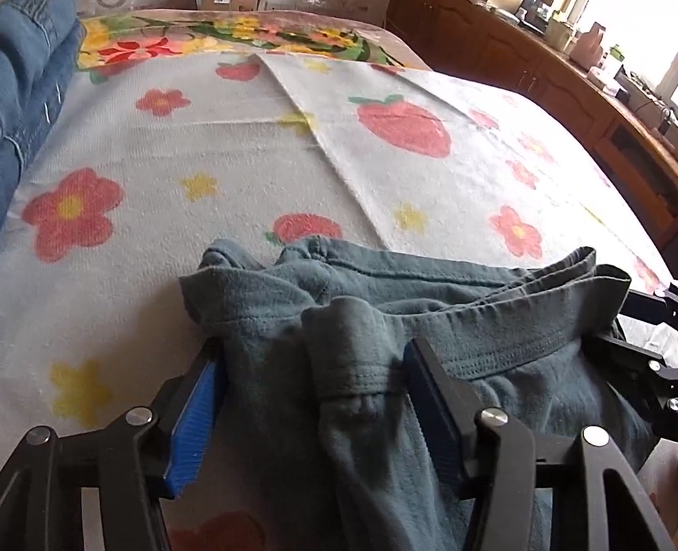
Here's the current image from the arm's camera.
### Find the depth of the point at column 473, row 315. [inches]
5.3 in

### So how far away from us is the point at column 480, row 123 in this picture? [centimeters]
29.1 cm

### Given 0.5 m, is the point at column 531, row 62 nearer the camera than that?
No

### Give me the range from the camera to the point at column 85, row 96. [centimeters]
18.1 cm

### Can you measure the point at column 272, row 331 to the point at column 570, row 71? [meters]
1.516 m

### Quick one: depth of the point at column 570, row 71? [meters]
1.030 m

